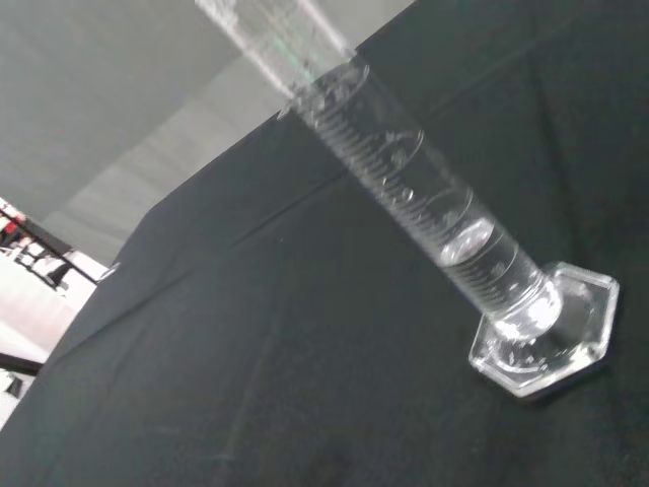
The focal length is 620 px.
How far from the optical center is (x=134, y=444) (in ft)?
1.425

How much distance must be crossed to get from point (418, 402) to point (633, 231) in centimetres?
11.3

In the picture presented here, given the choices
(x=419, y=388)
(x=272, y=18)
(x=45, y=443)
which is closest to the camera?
(x=272, y=18)

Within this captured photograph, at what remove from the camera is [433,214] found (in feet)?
0.688

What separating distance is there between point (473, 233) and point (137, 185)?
2.080 m

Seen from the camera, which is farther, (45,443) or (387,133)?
(45,443)

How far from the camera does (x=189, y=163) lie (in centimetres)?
206.4

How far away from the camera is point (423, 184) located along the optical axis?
202 mm

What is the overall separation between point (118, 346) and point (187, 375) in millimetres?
195

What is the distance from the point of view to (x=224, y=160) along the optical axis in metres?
0.870

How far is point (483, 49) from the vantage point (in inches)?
19.80

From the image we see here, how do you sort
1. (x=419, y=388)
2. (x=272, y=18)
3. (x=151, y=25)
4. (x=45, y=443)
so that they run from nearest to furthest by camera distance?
1. (x=272, y=18)
2. (x=419, y=388)
3. (x=45, y=443)
4. (x=151, y=25)

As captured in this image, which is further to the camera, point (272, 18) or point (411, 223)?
point (411, 223)

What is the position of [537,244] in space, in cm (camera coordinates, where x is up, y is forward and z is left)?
(0.0, 28.7, -9.7)

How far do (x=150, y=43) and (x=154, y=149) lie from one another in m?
0.389

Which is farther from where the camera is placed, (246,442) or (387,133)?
(246,442)

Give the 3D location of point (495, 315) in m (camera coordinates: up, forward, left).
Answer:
(-0.026, 0.232, -0.063)

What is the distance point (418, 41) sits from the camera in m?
0.638

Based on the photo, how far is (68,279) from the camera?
313.2 centimetres

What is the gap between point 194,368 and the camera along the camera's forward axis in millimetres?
453

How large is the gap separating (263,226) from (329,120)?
1.249 ft

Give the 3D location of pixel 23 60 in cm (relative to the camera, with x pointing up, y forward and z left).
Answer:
(53.8, 182.3, 88.4)

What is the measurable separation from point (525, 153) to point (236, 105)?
63.63 inches
